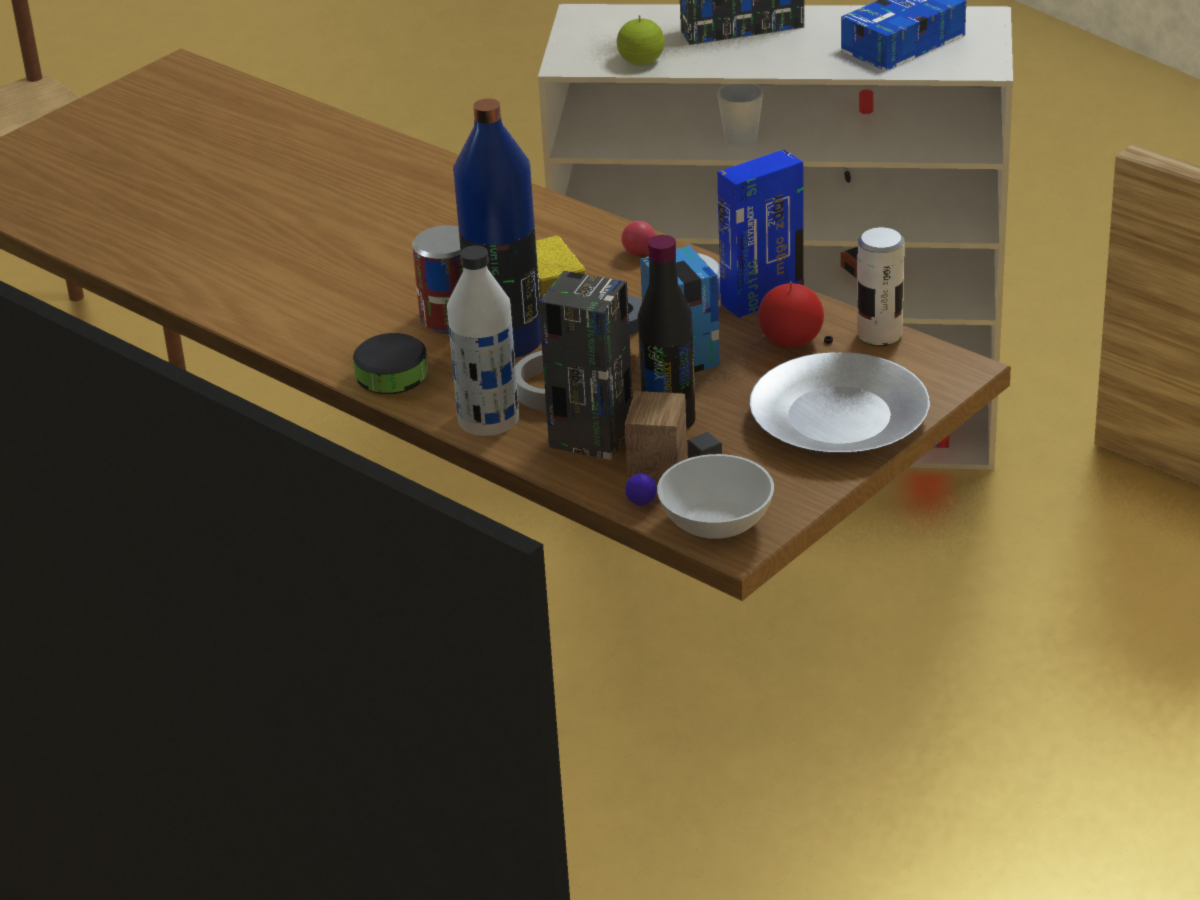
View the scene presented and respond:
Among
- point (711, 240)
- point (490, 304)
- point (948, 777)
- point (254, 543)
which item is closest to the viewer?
point (254, 543)

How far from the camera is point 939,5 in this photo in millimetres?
3971

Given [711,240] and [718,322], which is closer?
[718,322]

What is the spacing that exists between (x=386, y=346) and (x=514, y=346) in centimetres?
15.0

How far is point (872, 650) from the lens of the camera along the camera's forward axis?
3.925 metres

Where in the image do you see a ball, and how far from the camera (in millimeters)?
(640, 489), 2763 millimeters

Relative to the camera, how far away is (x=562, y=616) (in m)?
4.029

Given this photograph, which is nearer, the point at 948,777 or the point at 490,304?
the point at 490,304

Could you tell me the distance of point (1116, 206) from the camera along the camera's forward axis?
4065mm

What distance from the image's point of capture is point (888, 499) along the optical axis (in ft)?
13.909

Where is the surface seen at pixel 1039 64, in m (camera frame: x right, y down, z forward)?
(0.932, -0.818, 5.487)

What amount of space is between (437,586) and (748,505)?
1.437 feet

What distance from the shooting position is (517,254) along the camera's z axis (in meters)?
2.963

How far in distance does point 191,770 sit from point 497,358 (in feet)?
1.988

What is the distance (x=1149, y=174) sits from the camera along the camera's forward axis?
3.993m

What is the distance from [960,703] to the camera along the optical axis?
3.815m

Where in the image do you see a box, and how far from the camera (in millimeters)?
[586,363], 2794 millimeters

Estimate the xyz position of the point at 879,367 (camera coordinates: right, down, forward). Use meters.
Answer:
(0.319, -0.094, 2.951)

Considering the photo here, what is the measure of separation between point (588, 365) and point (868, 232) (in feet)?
1.310
